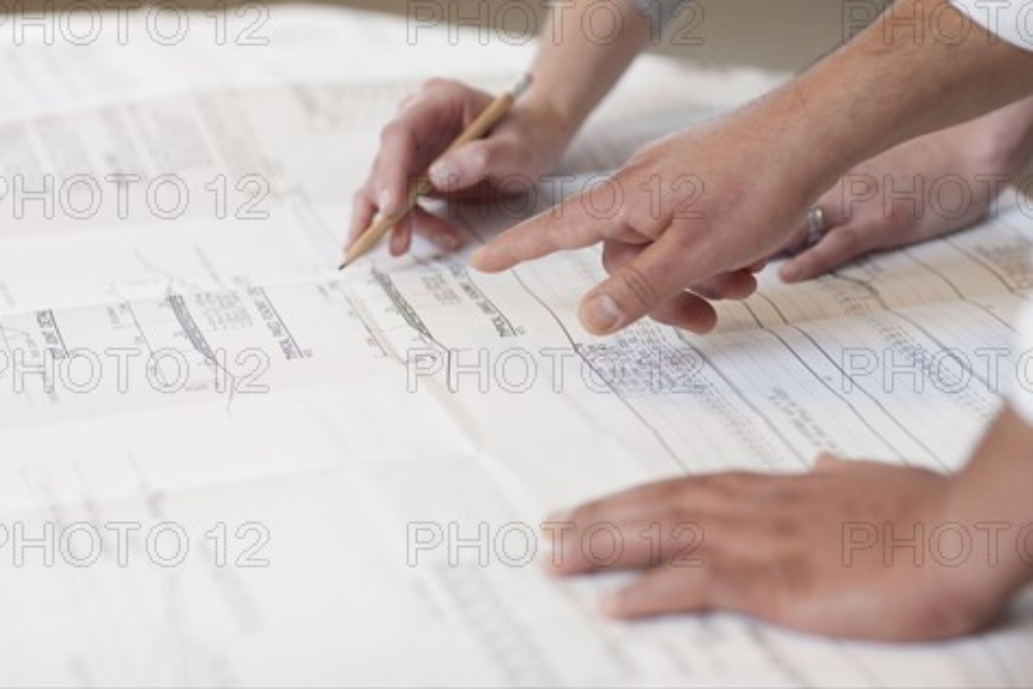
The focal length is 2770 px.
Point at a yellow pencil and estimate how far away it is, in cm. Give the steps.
Location: (425, 181)
Edges: (340, 268), (529, 77)
Size in pixels = sqrt((529 - 340)^2 + (268 - 77)^2) = 269 px
Real size: about 14.0 cm
Depth = focal length * real size / size in pixels = 2770 * 14.0 / 269 = 144.2 cm
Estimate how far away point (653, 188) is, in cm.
126.4
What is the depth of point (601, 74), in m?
1.51
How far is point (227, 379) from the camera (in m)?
1.23
